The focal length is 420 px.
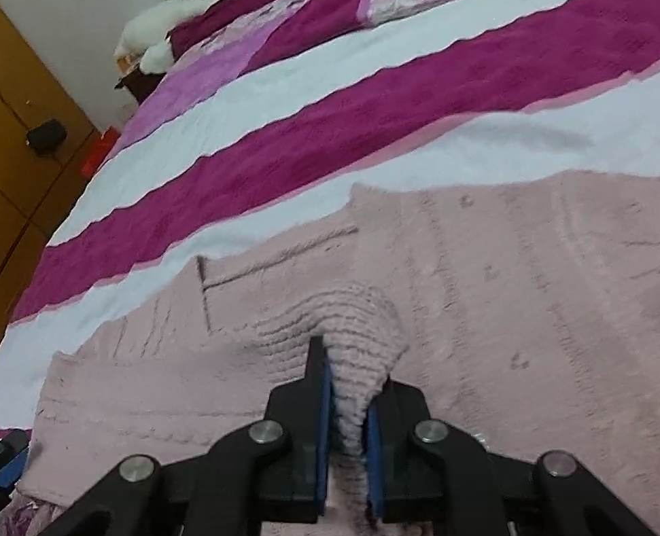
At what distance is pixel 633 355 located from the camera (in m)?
0.14

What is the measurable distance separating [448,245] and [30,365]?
52.5cm

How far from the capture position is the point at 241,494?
0.06 meters

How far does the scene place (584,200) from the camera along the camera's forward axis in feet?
0.63

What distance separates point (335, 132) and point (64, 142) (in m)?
2.25

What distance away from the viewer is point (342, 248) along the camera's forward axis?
27.5 centimetres

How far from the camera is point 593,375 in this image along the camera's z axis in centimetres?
14.7

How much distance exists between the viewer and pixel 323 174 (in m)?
0.34

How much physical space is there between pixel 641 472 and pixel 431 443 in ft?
0.40

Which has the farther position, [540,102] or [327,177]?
[327,177]

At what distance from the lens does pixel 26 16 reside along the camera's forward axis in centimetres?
155.1

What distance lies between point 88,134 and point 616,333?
2.65 meters

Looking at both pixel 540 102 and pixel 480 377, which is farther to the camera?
pixel 540 102

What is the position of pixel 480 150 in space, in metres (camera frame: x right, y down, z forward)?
(0.101, -0.078, 0.258)

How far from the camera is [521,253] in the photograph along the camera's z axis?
7.88 inches

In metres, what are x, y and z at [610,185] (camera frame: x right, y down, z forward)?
(0.154, -0.043, 0.188)

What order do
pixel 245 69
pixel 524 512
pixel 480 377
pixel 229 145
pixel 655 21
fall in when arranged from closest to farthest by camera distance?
1. pixel 524 512
2. pixel 480 377
3. pixel 655 21
4. pixel 229 145
5. pixel 245 69

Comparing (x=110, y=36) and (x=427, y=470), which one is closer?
(x=427, y=470)

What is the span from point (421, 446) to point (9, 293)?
2084mm

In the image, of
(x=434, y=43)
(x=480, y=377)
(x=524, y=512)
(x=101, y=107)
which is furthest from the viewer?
(x=101, y=107)

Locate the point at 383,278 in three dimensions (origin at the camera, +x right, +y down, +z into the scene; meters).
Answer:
(0.031, 0.006, 0.240)

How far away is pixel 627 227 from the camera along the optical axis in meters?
0.17

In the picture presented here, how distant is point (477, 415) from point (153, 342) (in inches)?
9.94
